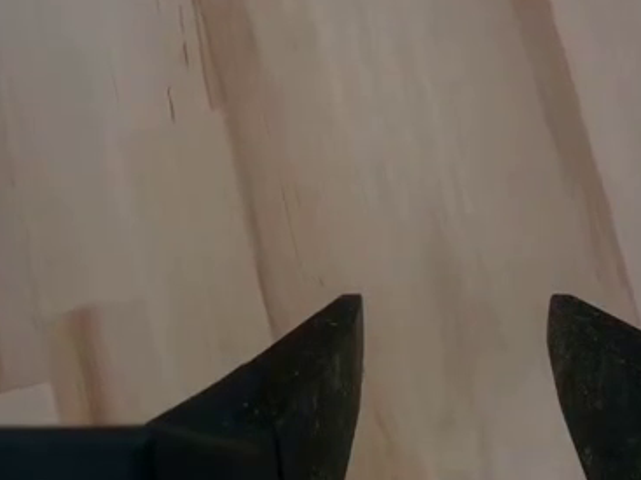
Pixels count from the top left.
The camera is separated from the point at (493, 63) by 21.1 centimetres.
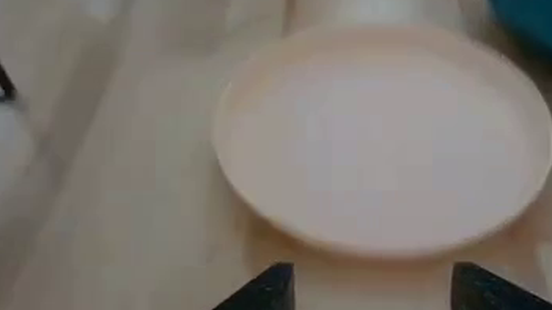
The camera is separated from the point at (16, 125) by 33.2 centimetres.
